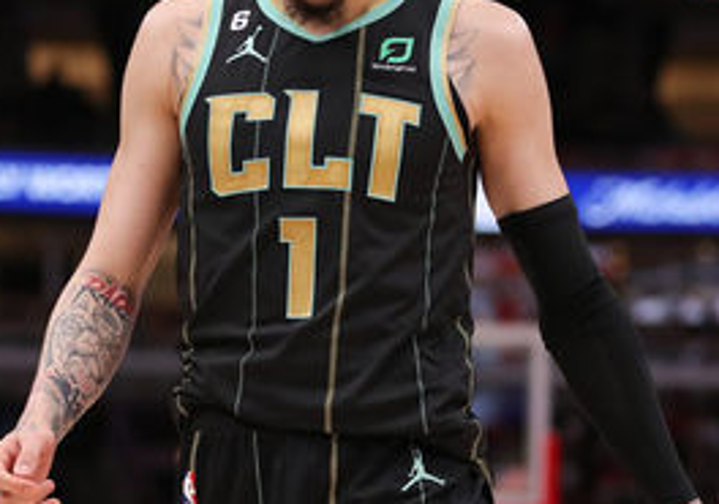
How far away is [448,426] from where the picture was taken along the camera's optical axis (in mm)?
8552

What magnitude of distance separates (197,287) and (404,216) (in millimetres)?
424

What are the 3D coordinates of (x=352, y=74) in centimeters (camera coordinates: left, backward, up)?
(1, -861, 32)

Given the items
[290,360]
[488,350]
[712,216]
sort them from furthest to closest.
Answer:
[712,216] > [488,350] > [290,360]

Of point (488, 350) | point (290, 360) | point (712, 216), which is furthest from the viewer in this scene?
point (712, 216)

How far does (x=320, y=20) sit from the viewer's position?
871 centimetres

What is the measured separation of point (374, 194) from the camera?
8478mm

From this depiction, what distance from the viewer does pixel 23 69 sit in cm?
6897

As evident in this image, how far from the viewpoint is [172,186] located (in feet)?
29.8

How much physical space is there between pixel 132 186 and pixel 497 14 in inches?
30.2

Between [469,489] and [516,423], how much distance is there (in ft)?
136

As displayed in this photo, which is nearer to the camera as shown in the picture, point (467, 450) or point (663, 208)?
point (467, 450)

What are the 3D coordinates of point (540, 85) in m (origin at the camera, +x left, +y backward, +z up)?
(-0.34, -8.87, 0.31)

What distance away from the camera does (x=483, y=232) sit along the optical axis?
53348 mm

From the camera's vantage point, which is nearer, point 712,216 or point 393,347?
point 393,347

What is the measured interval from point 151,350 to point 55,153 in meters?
3.70

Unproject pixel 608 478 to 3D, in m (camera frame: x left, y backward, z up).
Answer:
(-3.04, -58.35, -2.76)

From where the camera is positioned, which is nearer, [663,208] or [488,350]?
[488,350]

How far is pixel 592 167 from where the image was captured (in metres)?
59.3

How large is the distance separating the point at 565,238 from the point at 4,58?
60.8m

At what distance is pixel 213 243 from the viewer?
8610mm

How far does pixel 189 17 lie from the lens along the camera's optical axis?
8.95 metres

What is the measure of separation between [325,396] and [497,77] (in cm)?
71
